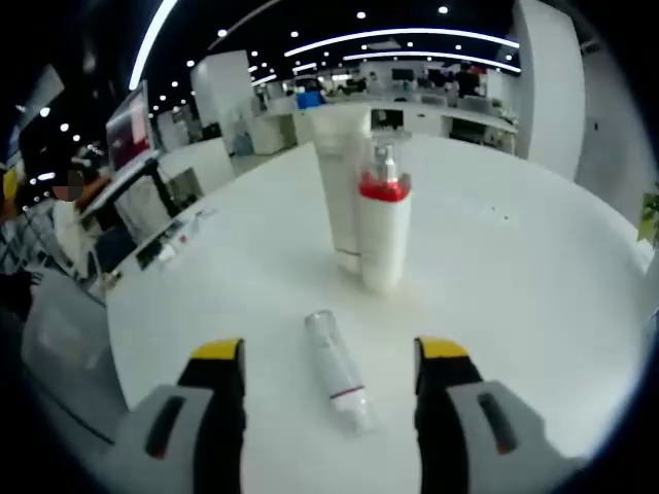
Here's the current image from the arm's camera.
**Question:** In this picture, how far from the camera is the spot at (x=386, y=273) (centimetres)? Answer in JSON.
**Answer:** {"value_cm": 20.7}

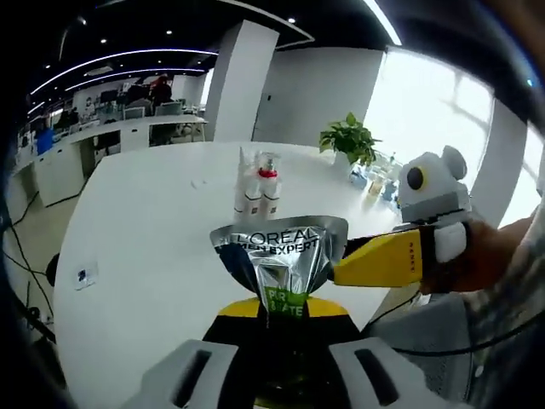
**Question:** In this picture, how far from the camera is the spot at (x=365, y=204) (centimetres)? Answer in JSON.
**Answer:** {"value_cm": 72.0}

